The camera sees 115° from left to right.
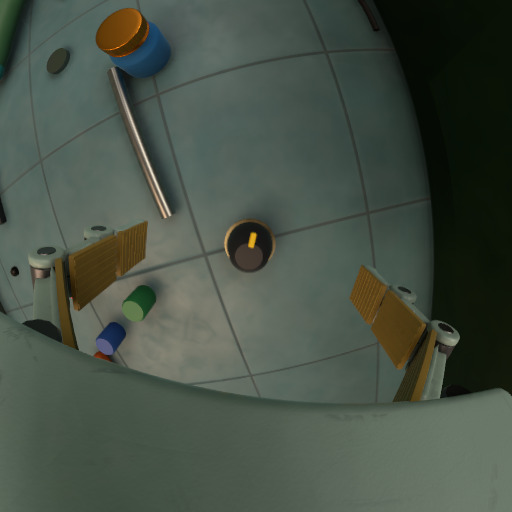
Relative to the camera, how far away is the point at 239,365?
1.038 feet

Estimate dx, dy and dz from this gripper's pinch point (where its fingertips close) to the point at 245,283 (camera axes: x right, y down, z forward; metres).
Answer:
(-0.009, 0.026, 0.078)

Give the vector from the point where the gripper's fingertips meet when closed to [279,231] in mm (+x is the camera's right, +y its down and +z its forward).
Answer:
(27, -29, 60)

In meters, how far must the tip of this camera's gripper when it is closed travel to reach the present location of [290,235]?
0.076

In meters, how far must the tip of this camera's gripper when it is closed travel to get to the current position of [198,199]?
0.096

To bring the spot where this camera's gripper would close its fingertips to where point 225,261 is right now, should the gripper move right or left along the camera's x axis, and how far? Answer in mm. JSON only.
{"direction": "left", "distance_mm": 30}

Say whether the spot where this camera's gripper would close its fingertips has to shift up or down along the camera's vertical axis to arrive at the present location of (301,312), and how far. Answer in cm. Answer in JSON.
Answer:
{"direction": "down", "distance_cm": 6.2}

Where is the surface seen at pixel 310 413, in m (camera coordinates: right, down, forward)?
(0.007, 0.021, 0.029)

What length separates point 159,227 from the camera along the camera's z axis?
0.847 feet

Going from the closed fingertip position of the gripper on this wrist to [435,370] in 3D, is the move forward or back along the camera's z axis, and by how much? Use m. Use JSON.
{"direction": "back", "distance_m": 0.112}

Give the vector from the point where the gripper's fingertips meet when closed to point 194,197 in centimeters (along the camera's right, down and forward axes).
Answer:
(-6.0, -6.3, 4.8)

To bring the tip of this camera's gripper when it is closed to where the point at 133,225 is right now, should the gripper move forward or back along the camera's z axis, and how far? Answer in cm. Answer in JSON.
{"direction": "back", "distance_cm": 3.1}

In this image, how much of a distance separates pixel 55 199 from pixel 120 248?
19.6 centimetres

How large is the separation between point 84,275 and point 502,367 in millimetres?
337

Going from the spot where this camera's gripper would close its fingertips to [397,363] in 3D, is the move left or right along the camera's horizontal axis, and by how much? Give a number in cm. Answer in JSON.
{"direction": "right", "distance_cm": 8.5}

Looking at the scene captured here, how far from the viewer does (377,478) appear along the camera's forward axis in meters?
0.019

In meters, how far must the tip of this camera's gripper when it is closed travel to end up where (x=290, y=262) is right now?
0.081

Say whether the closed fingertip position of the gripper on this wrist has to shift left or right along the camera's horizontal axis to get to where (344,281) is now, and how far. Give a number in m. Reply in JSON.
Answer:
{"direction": "right", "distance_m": 0.103}

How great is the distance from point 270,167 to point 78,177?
22.1 centimetres

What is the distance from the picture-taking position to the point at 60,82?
0.646 ft
